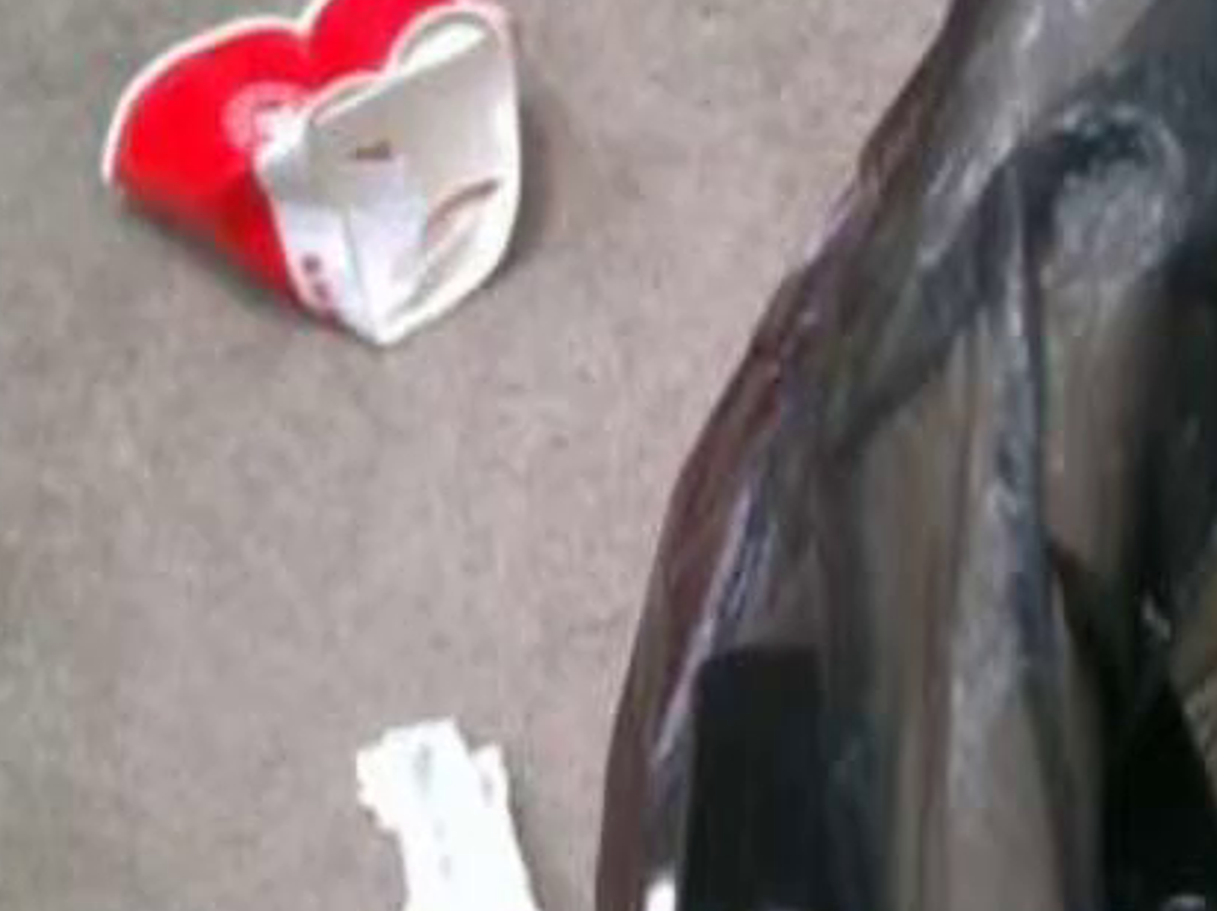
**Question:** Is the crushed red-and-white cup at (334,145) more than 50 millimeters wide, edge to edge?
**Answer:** Yes

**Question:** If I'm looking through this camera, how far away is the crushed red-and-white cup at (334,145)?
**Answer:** 0.453 meters

